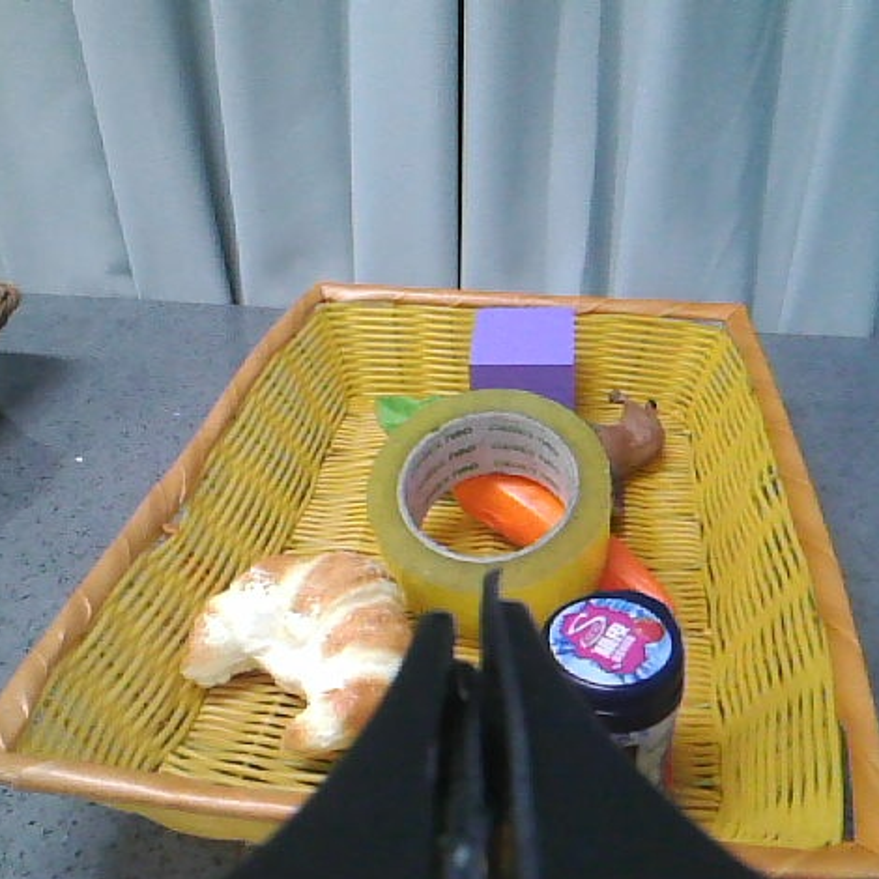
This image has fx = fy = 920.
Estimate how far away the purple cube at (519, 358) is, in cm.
51.7
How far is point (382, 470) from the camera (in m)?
0.421
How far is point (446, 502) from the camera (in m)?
0.511
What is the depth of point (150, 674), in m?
0.365
